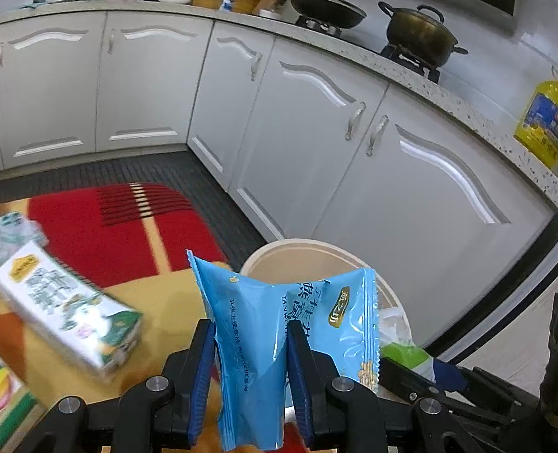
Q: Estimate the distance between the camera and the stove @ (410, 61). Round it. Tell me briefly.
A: About 74 centimeters from the camera.
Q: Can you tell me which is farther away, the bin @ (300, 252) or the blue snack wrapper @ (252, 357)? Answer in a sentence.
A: The bin, it's more distant.
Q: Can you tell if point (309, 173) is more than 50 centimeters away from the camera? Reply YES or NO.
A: YES
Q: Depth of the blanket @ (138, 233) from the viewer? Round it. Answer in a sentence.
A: It's 27 centimeters away.
